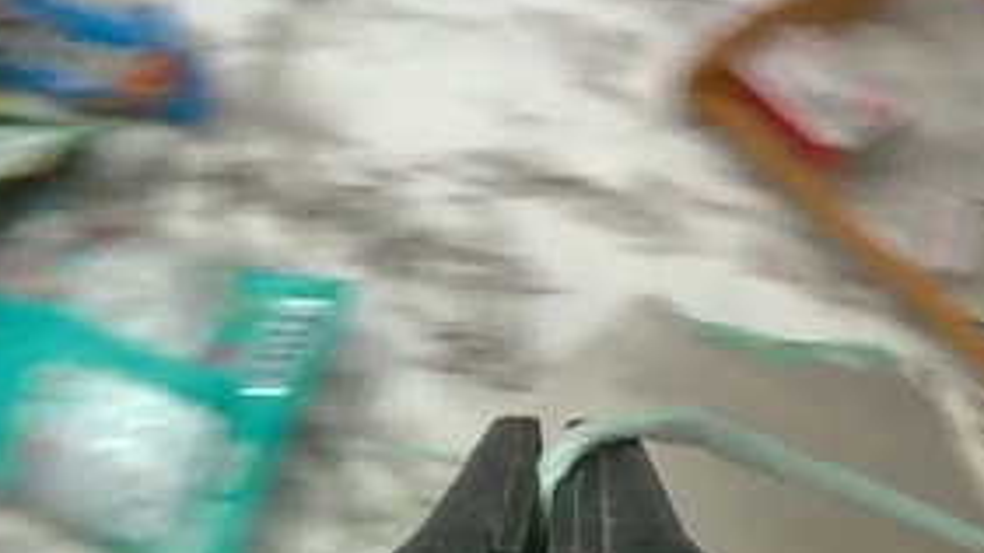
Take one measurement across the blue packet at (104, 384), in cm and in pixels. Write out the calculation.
Real size: about 11.3 cm
Opposite edges: (44, 511), (168, 252)
Size in pixels = sqrt((168 - 44)^2 + (511 - 252)^2) = 287 px
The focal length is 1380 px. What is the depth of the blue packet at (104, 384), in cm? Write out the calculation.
Distance = focal length * real size / size in pixels = 1380 * 11.3 / 287 = 54.3 cm
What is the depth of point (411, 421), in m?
0.560
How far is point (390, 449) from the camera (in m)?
0.554
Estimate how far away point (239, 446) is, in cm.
52.8
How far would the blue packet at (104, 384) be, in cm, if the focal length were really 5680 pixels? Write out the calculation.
Distance = focal length * real size / size in pixels = 5680 * 11.3 / 287 = 223.6 cm
